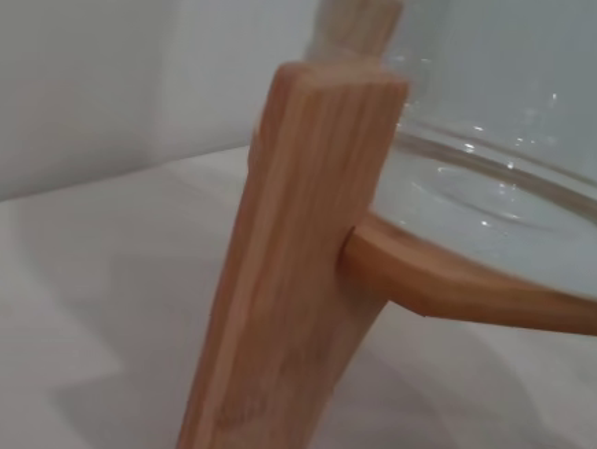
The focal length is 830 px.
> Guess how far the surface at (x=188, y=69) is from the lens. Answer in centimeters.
43.1 centimeters
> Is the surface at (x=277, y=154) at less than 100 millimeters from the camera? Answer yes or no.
No
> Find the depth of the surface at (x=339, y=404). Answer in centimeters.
31.2 centimeters
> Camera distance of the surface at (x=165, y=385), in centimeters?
29.2 centimeters
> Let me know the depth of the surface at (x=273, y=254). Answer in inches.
7.7 inches
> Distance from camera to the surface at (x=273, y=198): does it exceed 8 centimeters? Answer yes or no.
Yes
